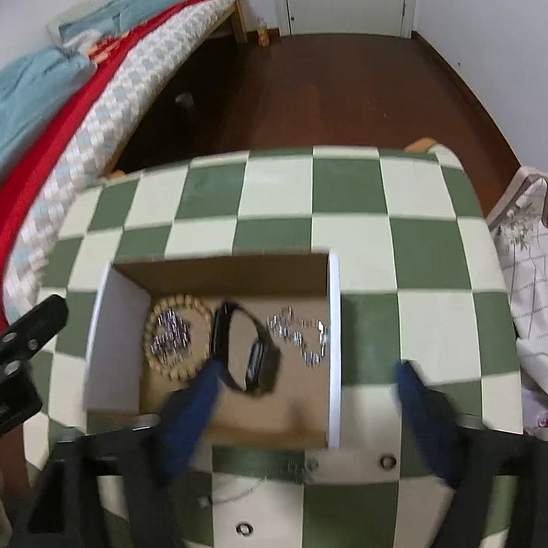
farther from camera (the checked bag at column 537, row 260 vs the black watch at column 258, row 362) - the checked bag
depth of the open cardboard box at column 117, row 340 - 20cm
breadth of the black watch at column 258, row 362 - 5cm
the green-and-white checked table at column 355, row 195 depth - 28cm
